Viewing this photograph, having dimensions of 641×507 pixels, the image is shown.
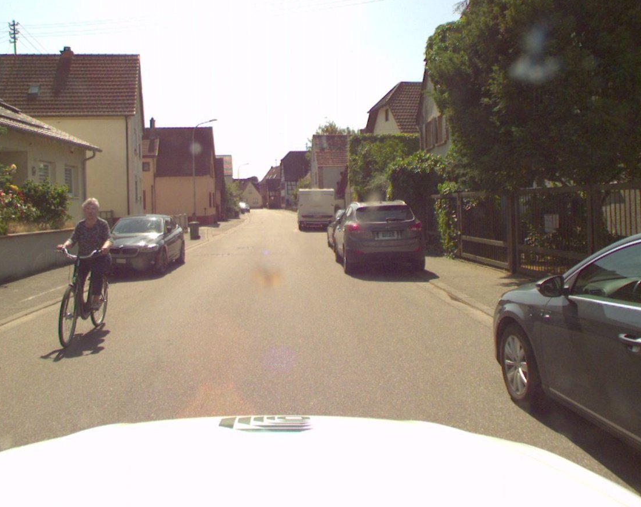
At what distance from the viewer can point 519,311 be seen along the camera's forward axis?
4494 millimetres

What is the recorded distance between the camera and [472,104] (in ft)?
35.8

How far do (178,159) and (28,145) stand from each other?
31.1 meters

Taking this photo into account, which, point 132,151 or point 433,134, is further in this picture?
point 132,151

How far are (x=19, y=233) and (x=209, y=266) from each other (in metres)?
5.01

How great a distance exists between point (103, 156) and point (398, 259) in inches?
828

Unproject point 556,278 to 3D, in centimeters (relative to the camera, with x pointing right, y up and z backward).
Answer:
(153, -15, -396)

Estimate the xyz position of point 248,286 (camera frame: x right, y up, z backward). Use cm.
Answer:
(-148, -63, -1099)

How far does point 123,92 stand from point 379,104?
59.9ft

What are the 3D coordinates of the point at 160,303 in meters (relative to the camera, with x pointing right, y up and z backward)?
(-2.75, -0.84, -9.30)

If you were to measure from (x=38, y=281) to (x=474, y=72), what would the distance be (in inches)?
411

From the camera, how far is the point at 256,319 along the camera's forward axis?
7790 millimetres

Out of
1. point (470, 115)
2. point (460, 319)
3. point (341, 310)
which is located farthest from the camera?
point (470, 115)

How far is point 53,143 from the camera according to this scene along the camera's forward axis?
2009 centimetres

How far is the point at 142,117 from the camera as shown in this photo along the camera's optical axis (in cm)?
3507

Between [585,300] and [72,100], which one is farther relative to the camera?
[72,100]

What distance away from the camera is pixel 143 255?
43.3 feet

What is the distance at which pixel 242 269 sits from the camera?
14335 millimetres

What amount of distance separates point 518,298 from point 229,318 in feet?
14.3

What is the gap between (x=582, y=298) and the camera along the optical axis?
12.5 ft

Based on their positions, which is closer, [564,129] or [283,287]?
[564,129]

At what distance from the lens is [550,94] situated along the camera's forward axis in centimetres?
945

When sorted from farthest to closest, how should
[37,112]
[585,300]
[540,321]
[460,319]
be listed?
1. [37,112]
2. [460,319]
3. [540,321]
4. [585,300]
